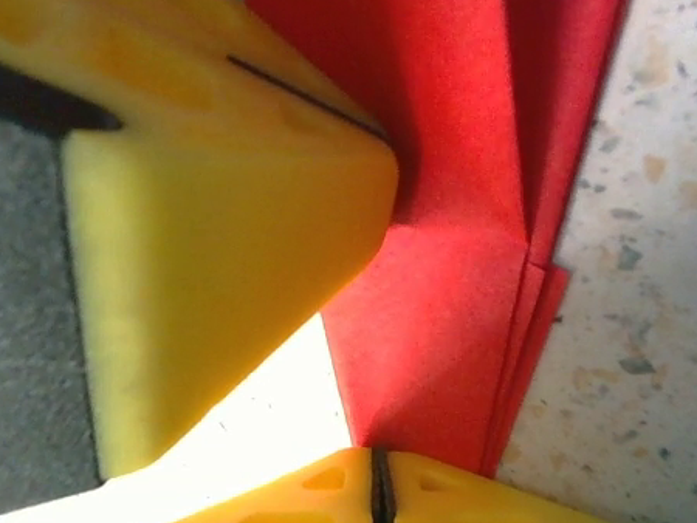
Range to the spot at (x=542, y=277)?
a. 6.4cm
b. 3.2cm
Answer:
a.
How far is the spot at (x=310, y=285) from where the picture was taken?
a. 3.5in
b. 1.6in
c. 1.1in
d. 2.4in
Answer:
d.
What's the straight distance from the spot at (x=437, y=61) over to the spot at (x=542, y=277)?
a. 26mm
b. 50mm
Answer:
a.
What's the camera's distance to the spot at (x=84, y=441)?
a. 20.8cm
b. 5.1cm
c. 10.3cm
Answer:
b.
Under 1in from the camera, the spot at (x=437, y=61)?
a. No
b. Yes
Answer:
a.
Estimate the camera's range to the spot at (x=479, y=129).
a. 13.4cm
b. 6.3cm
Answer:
b.
